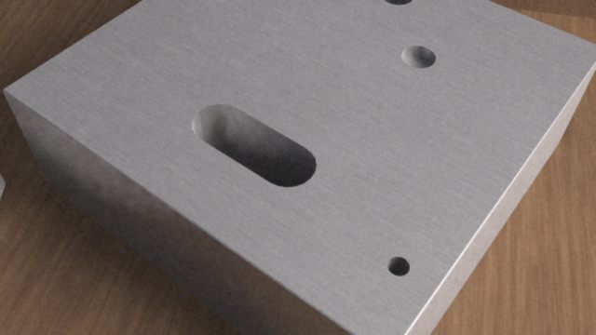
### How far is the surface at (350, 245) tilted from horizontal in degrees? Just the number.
0

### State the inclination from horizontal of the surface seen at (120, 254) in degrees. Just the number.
0

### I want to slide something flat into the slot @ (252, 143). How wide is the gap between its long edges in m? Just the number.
0.02

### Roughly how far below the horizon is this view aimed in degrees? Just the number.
51

